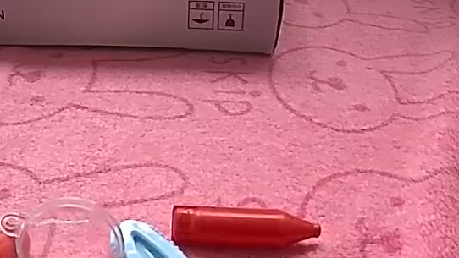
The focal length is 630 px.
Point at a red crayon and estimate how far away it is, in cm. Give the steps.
Location: (245, 227)
Edges: (172, 225), (320, 231)
Apparent size = √((320 − 172)² + (231 − 225)²) = 148 px
Actual size ≈ 4.6 cm
Distance = focal length × actual size ÷ apparent size = 630 × 4.6 ÷ 148 = 19.6 cm
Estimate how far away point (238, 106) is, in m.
0.263
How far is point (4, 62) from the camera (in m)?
0.287
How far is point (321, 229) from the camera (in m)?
0.204
